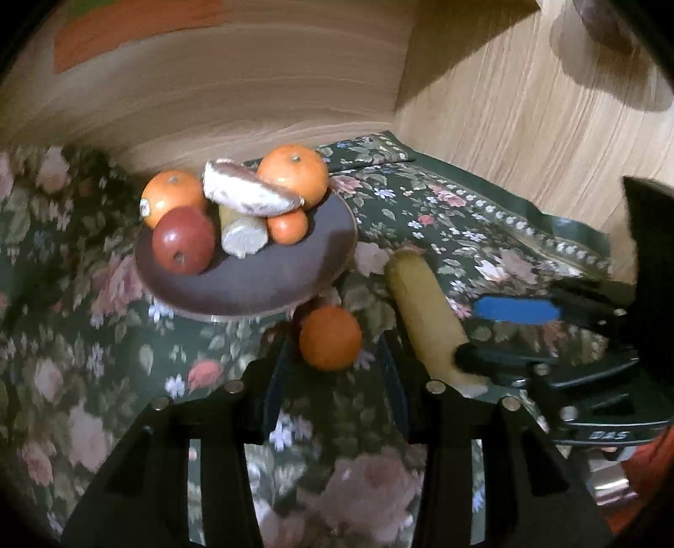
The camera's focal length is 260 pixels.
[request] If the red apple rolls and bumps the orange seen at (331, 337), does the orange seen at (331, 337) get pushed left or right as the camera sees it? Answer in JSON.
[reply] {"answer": "right"}
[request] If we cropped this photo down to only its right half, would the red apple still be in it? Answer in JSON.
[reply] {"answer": "no"}
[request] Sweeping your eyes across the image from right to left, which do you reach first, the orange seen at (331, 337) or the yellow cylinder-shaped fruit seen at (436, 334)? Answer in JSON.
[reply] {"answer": "the yellow cylinder-shaped fruit"}
